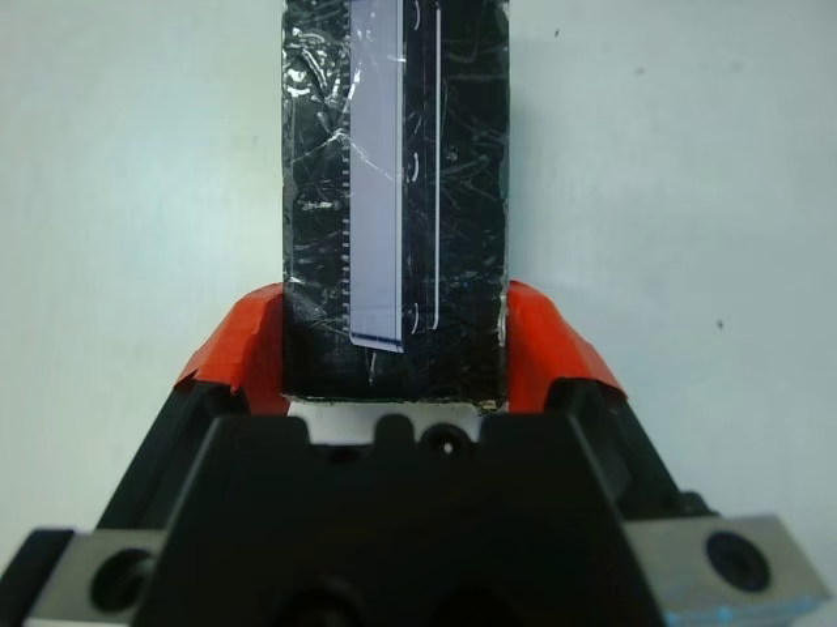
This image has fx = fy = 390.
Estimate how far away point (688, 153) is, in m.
0.127
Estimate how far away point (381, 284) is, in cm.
10.0
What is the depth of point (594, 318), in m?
0.125
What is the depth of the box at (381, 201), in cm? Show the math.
Physical size ≈ 5.7 cm
Edge pixels: (283, 201), (505, 201)
Size in pixels = 505 - 283 = 222 px
Depth = focal length * physical size / size in pixels = 390 * 5.7 / 222 = 10.0 cm
